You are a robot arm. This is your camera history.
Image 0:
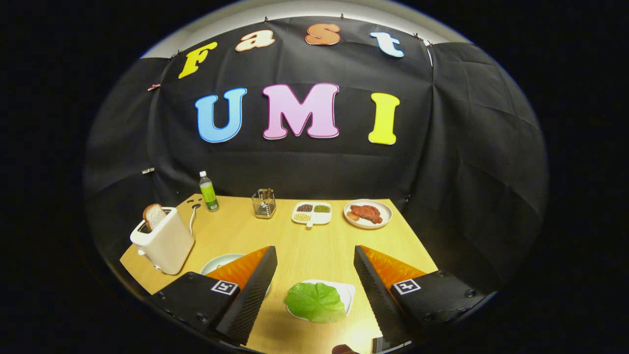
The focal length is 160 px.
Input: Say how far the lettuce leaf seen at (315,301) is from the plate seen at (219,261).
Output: approximately 294 mm
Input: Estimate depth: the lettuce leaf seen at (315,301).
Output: approximately 245 mm
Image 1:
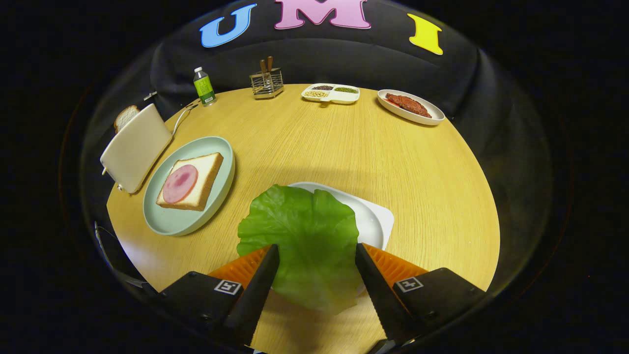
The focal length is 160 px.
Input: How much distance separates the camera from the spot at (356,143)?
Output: approximately 272 mm
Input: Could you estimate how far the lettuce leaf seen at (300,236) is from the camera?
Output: approximately 147 mm
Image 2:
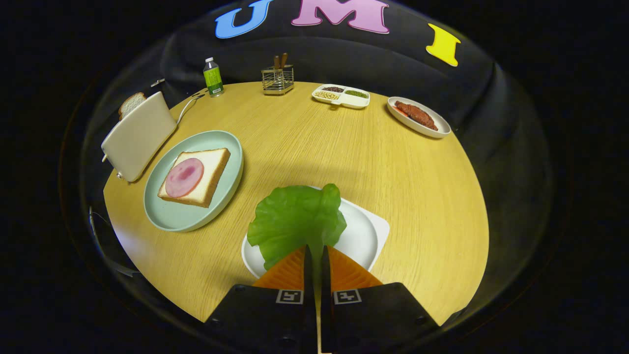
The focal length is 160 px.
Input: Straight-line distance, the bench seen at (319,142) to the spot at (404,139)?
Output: approximately 192 mm
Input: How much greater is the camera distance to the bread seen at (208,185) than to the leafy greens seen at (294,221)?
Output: approximately 26 mm
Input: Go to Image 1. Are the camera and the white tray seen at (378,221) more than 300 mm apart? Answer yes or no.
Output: no
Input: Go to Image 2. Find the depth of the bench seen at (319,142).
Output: approximately 284 mm
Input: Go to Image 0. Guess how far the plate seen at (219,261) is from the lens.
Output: approximately 342 mm
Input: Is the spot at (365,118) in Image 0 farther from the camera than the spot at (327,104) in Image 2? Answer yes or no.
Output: yes
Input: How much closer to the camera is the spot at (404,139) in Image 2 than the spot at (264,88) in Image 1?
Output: 85 mm
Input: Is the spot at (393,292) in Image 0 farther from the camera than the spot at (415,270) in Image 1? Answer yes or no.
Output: no
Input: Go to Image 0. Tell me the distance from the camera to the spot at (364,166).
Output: approximately 802 mm
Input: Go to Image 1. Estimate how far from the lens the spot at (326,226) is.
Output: approximately 151 mm
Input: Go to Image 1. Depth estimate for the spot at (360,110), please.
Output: approximately 350 mm
